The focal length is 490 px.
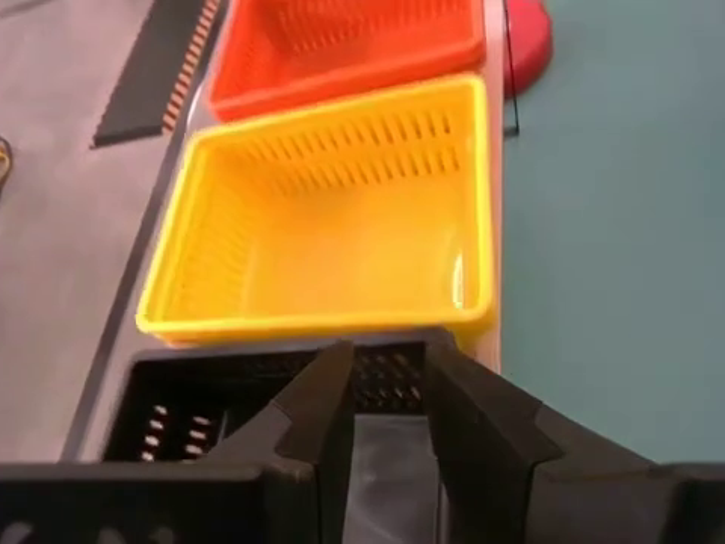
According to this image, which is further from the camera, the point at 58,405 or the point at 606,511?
the point at 58,405

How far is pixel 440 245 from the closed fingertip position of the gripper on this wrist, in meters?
0.15

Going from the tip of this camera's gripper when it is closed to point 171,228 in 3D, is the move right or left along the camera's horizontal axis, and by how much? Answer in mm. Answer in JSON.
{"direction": "left", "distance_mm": 101}

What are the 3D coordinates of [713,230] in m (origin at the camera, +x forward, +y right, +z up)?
(0.361, 0.254, 0.030)

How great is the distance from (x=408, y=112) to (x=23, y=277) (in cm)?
210.8

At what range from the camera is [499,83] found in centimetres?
29.9

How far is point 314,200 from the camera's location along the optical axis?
11.46 inches

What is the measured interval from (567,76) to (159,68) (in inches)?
84.65

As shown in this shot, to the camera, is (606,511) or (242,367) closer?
(606,511)

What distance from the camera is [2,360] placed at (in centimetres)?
169.0

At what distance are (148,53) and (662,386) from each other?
2.52 m

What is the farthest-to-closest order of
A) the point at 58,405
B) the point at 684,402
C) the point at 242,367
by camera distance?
the point at 58,405 > the point at 684,402 > the point at 242,367

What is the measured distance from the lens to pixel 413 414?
0.22m

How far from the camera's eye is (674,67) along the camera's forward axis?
0.43 metres

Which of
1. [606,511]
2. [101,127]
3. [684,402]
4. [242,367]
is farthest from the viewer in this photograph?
[101,127]

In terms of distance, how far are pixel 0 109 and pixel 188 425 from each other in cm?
303.7

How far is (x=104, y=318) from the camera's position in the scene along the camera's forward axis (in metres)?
1.62

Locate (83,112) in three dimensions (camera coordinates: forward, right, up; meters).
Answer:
(2.206, -1.287, 0.735)

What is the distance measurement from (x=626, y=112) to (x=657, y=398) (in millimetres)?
244

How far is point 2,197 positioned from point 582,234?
2.53 m

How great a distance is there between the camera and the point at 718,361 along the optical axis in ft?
1.06

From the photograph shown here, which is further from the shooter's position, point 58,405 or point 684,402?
point 58,405

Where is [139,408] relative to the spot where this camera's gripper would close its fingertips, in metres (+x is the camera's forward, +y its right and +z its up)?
(0.101, -0.105, -0.040)

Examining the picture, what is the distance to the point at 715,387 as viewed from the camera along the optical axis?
31.9 centimetres

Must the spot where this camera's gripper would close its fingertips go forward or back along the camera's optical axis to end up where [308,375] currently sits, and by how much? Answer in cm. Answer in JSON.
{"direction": "back", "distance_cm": 2.5}

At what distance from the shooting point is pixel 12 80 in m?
2.58

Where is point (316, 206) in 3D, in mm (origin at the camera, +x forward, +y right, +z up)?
(290, -28, 39)
